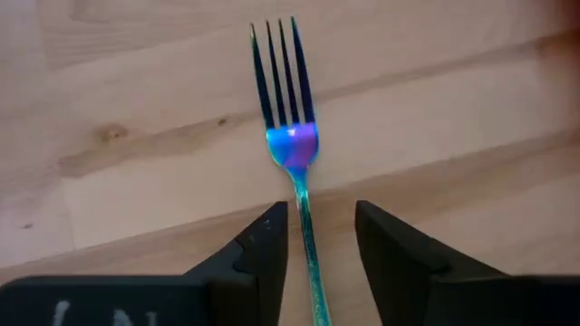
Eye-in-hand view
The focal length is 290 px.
(1) How far am I from the fork seen at (x=292, y=136), measured at the fingertips?
1. 50 millimeters 2. 82 millimeters
Solution: 1. 50 millimeters
